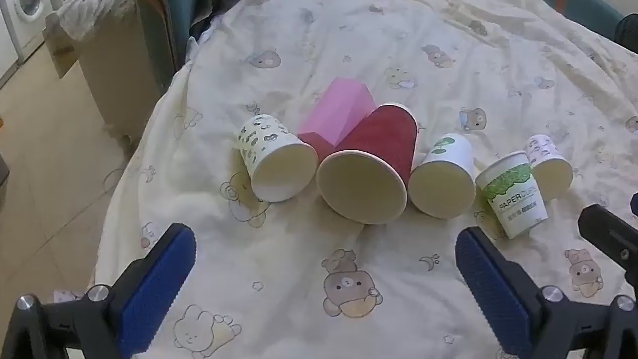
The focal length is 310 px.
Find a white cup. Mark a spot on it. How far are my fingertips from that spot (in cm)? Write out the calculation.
Where the fingertips would meet: pixel (324, 220), depth ~ 13.1 cm
White cup: pixel (279, 163), depth ~ 28.2 cm
Ahead = object depth - fingertip depth = 28.2 - 13.1 = 15.1 cm
Right of the fingertips ~ -4.1 cm
Down from the fingertips ~ -1.4 cm
Distance = sqrt(ahead**2 + right**2 + down**2) = sqrt(15.1**2 + (-4.1)**2 + (-1.4)**2) = 15.7 cm
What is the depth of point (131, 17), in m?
0.581
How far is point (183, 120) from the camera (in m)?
0.319
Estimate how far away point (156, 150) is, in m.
0.285
